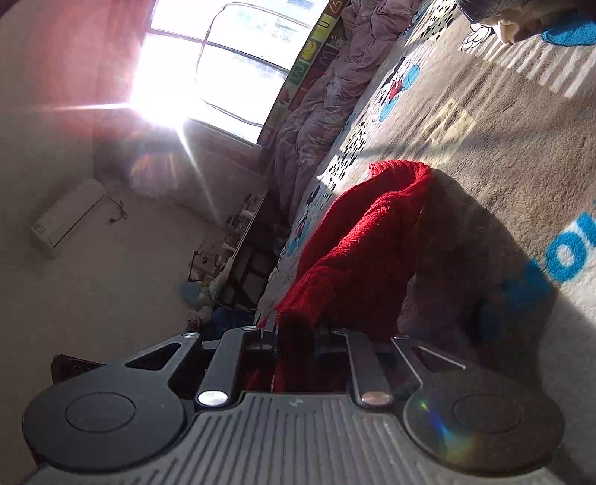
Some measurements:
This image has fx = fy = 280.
Q: Locate the sweater with one point.
A: (358,246)
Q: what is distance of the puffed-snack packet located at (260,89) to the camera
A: There isn't a puffed-snack packet in this view.
Q: What depth does the camera see the spot at pixel (384,263) at?
A: 14.9 centimetres.
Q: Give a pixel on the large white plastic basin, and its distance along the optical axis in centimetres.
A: I don't see the large white plastic basin anywhere in the frame.
Q: Does the spot at pixel (224,239) or the spot at pixel (437,53) sit farther from the camera?
A: The spot at pixel (224,239).
